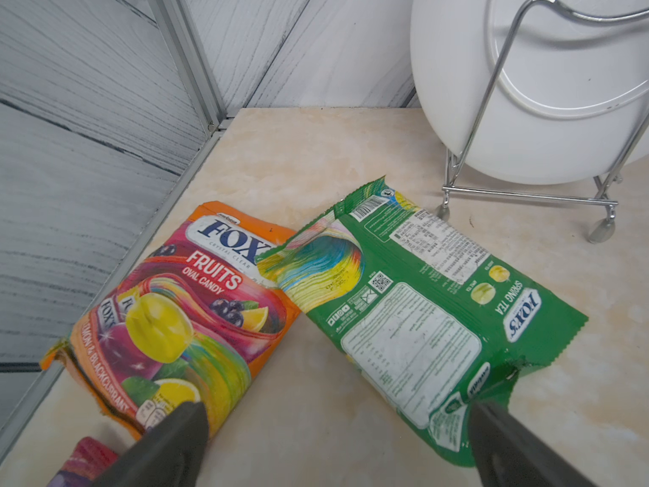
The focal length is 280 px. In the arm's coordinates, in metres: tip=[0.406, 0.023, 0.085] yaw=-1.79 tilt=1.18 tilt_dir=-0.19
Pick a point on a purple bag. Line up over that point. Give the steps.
Purple bag: pixel (92, 458)
Where the gripper would land: (339, 446)
Offset right in the image: about -0.131 m
Offset up in the image: about -0.005 m
Image right, in the arm's axes = (cos(yaw), sin(yaw)) = (cos(-1.79), sin(-1.79)) = (-0.217, -0.976)
Image up, in the arm's axes = (-sin(yaw), cos(yaw)) = (0.976, -0.217)
Move = offset right * image right + offset up * image up = -0.131 * (-0.217, -0.976) + (-0.005) * (0.976, -0.217) = (0.024, 0.129) m
Target = tip + move = (0.406, 0.023) + (0.024, 0.129) = (0.430, 0.152) m
Distance to move = sqrt(0.024^2 + 0.129^2) = 0.131 m
Lined up already (within 0.02 m)? 0.131 >= 0.02, so no
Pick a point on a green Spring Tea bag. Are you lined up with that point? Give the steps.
Green Spring Tea bag: pixel (418, 312)
Where the gripper would land: (339, 446)
Offset right in the image: about 0.051 m
Offset up in the image: about 0.061 m
Image right, in the arm's axes = (cos(yaw), sin(yaw)) = (cos(-1.79), sin(-1.79)) = (-0.217, -0.976)
Image up, in the arm's axes = (-sin(yaw), cos(yaw)) = (0.976, -0.217)
Move = offset right * image right + offset up * image up = 0.051 * (-0.217, -0.976) + 0.061 * (0.976, -0.217) = (0.048, -0.063) m
Target = tip + move = (0.406, 0.023) + (0.048, -0.063) = (0.454, -0.040) m
Distance to move = sqrt(0.048^2 + (-0.063)^2) = 0.079 m
Lined up (within 0.02 m)? 0.079 >= 0.02, so no
